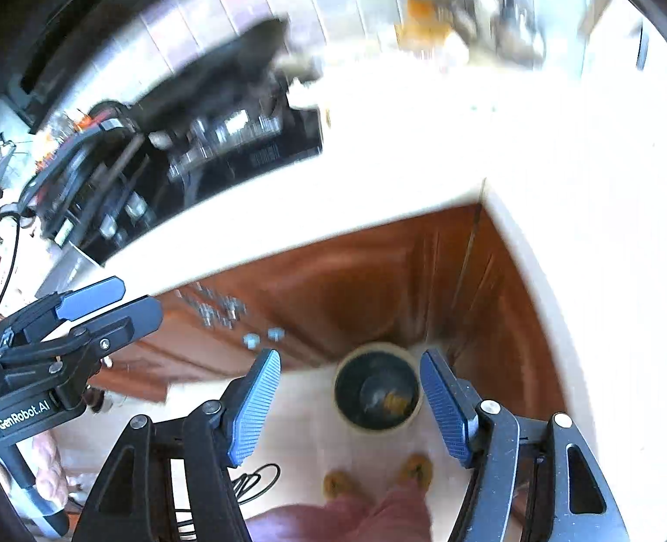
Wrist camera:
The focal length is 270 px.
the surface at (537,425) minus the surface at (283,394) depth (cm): -92.7
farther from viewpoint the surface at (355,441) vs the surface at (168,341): surface at (355,441)
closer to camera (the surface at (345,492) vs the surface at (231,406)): surface at (231,406)
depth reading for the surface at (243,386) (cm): 8.7
